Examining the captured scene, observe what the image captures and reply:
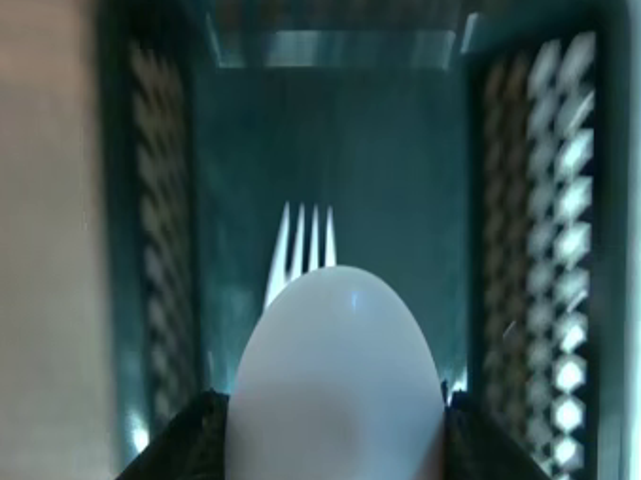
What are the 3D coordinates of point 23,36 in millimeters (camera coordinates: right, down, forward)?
(-100, -69, 204)

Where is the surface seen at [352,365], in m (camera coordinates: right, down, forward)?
(0.005, 0.018, 0.089)

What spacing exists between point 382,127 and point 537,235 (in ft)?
0.226

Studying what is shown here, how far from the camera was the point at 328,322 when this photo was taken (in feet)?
0.293

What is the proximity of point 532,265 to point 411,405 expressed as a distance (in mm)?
112

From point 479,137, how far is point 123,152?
128 millimetres

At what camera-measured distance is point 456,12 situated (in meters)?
0.197

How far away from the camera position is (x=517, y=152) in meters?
0.190

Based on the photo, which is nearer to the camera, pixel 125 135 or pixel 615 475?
pixel 125 135

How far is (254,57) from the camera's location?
0.208 m

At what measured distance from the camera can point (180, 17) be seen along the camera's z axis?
0.571 feet

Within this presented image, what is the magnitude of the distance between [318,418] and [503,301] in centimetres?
13.4

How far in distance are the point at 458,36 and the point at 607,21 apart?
7.2 centimetres

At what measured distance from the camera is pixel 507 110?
0.634 ft

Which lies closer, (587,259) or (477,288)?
(587,259)

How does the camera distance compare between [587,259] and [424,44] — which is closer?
[587,259]

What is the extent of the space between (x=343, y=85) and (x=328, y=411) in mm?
150

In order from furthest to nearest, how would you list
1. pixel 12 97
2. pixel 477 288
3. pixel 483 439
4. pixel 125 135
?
pixel 477 288, pixel 12 97, pixel 125 135, pixel 483 439

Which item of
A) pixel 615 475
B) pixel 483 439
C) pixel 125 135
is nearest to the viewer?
pixel 483 439

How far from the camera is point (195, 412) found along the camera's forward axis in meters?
0.086

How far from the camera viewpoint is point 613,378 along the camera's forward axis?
0.156 meters

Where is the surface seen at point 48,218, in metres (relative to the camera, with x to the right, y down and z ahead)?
(-0.095, -0.008, 0.215)

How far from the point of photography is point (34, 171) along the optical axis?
212mm
